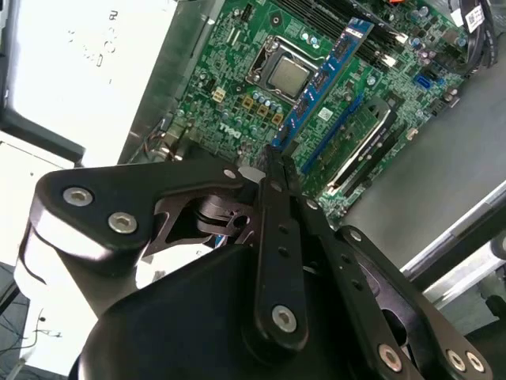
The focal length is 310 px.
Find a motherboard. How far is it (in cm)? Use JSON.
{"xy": [329, 112], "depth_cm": 33.9}
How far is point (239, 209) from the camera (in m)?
0.119
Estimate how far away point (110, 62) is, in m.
0.185
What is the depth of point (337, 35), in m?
0.297
